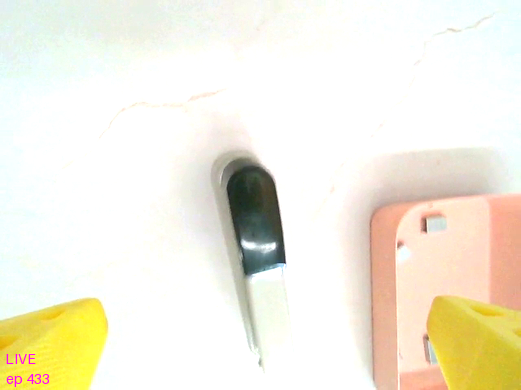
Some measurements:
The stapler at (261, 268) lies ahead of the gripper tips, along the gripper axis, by eight centimetres.
